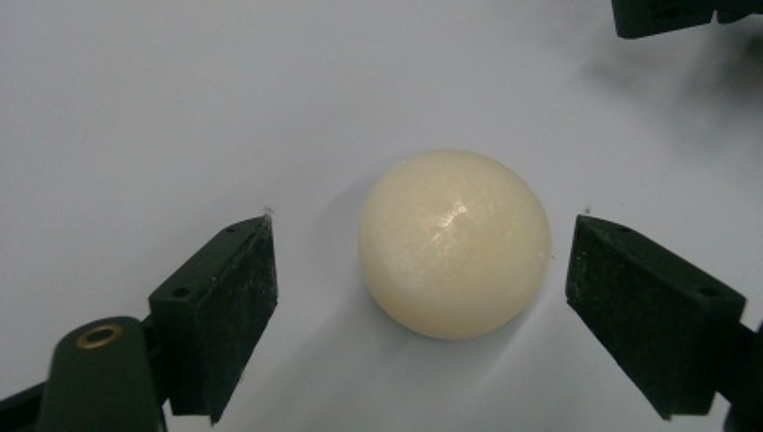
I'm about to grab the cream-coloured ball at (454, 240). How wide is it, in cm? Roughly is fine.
Something like 6 cm.

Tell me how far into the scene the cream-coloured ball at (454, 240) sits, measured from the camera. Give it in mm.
I'd estimate 126 mm.

